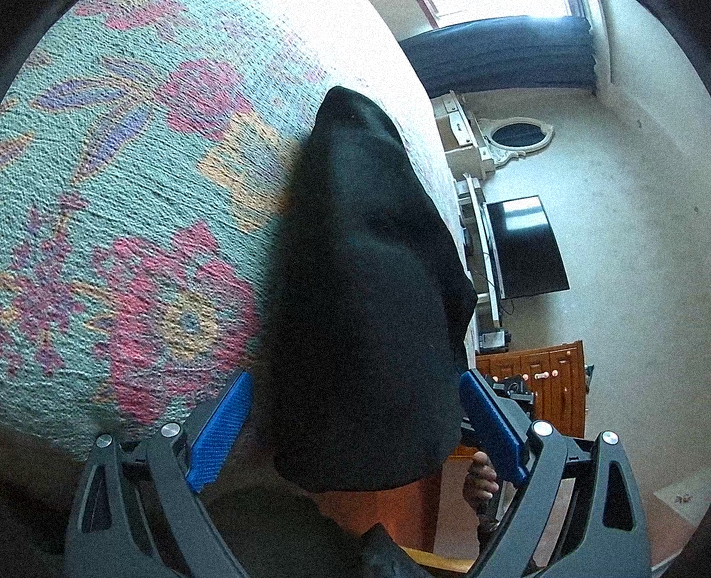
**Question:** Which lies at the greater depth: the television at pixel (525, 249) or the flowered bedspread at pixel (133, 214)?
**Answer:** The television

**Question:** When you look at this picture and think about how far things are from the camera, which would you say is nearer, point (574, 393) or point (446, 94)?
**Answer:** Point (574, 393)

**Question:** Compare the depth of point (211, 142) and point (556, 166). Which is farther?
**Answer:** Point (556, 166)

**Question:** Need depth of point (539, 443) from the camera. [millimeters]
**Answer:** 59 millimetres

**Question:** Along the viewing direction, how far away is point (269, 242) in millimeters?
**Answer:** 112 millimetres

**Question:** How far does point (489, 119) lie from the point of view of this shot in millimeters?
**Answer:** 2241 millimetres

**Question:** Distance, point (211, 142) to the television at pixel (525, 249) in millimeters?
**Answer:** 1867 millimetres

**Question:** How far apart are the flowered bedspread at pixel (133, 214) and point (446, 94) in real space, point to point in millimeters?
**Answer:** 3281 millimetres

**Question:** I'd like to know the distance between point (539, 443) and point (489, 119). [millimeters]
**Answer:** 3281 millimetres

